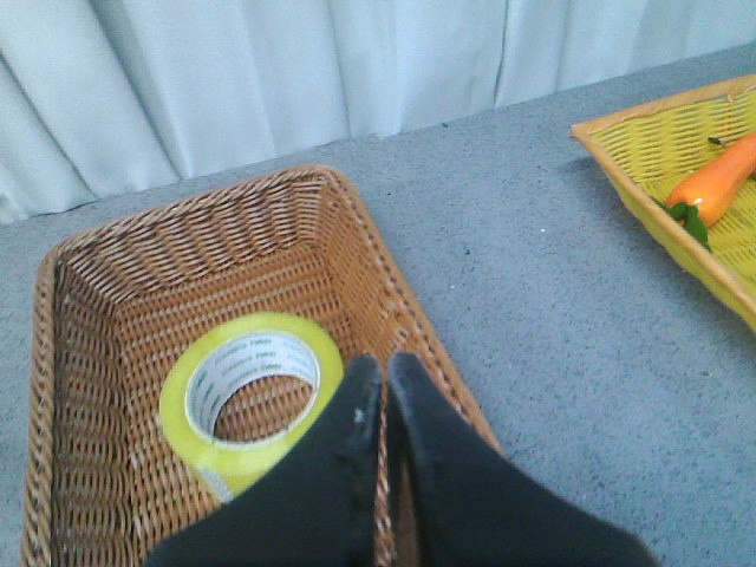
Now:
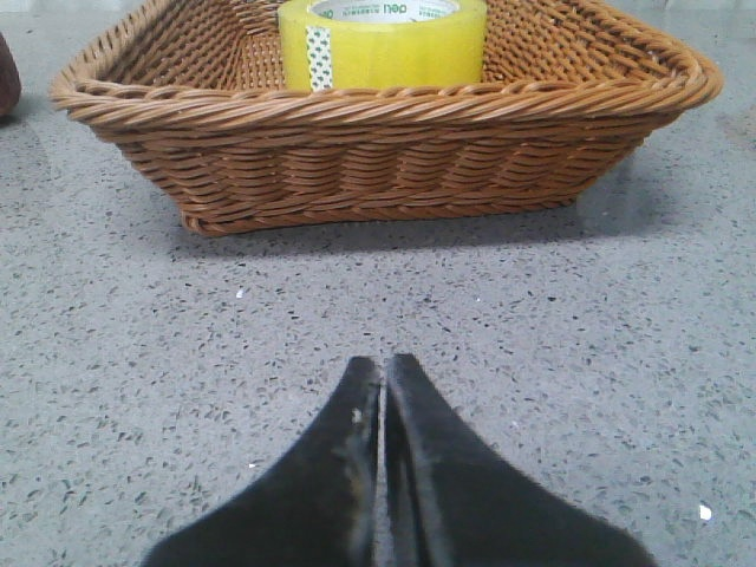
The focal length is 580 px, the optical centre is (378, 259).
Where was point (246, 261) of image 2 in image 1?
out of view
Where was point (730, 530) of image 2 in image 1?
out of view
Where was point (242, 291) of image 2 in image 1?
out of view
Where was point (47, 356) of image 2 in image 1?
out of view
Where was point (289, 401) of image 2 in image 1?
out of view
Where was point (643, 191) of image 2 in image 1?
hidden
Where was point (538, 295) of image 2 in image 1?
out of view
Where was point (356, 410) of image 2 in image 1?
on the gripper
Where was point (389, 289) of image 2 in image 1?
out of view
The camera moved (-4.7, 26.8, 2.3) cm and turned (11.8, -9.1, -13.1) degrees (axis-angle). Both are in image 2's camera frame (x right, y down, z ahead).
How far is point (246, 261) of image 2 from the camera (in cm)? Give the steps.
In image 1: out of view, so can't triangulate
Depth by eye ≈ 23.0 cm
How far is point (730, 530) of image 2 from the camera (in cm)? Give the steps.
In image 1: out of view, so can't triangulate
Depth by eye ≈ 13.9 cm
